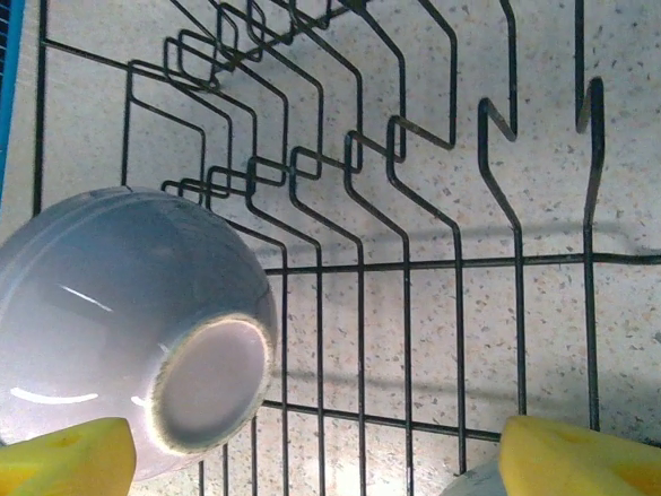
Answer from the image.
Seen from the camera, the glossy grey bowl seen at (130, 305) lies at a depth of thirteen centimetres.
Along the camera's viewing axis, the dish rack seen at (231, 50) is thirty-one centimetres out.
The off-center distance of the dish rack seen at (231, 50) from the gripper centerline is six centimetres to the left.
